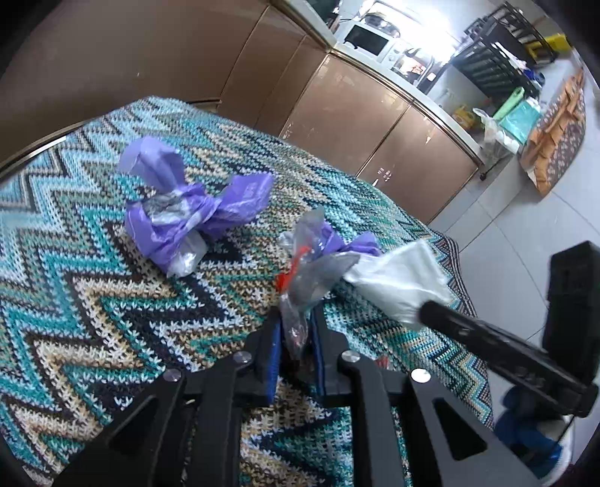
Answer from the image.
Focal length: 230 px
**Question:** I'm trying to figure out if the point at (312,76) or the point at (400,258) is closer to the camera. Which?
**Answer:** point at (400,258)

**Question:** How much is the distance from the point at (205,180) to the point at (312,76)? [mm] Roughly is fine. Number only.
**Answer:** 1021

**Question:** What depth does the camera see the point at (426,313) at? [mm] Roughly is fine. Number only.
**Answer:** 141

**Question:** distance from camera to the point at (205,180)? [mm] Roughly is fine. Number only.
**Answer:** 183

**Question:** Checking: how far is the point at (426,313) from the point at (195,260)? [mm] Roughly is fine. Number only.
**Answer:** 155

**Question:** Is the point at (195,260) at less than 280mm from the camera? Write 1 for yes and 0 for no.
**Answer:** 1

